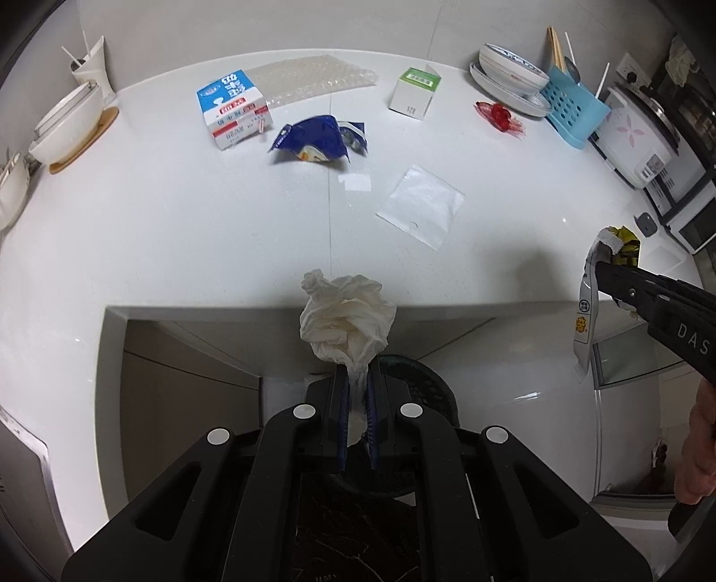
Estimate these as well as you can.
farther from lens, the cabinet at (179, 358) or the white counter at (224, 233):
The cabinet.
distance from camera to the milk carton at (233, 108):
21 cm.
depth excess of the dark bin at (425, 385) over the spot at (326, 120):
33 cm.
measured depth of the blue snack bag at (320, 139):
22 cm.
the red wrapper at (501, 117) vs the crumpled white tissue at (347, 323) farther:
The red wrapper.
the spot at (550, 312) camera distance:
24 cm.
